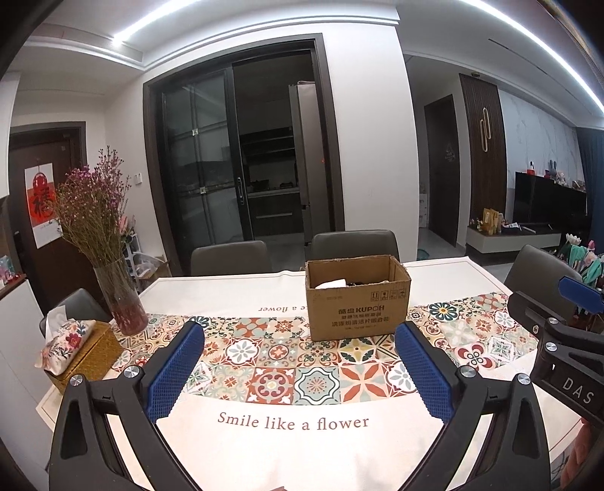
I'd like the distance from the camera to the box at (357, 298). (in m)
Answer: The depth is 0.478 m.
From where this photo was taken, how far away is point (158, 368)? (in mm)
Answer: Depth: 70 mm.
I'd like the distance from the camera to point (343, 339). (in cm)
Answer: Roughly 53.1 cm.
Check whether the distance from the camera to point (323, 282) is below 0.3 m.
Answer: No
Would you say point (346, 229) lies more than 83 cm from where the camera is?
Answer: Yes
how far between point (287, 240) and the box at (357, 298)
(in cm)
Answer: Roughly 316.4 cm in a straight line.
